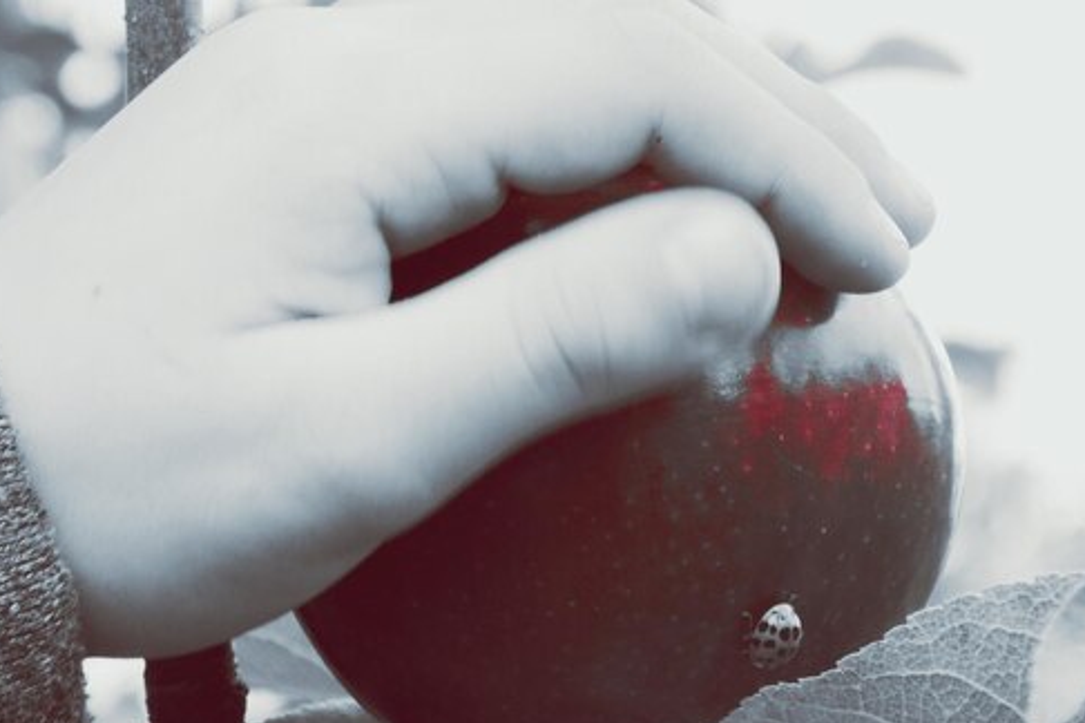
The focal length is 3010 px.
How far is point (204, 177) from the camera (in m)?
0.276
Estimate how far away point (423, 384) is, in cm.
26.9
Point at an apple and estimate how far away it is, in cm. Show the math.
Location: (661, 536)
Edge pixels: (353, 692), (952, 389)
Size in pixels = sqrt((952 - 353)**2 + (692 - 389)**2) = 671 px
Physical size ~ 6.5 cm
Depth = focal length * physical size / size in pixels = 3010 * 6.5 / 671 = 29.2 cm
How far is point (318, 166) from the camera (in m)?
0.274
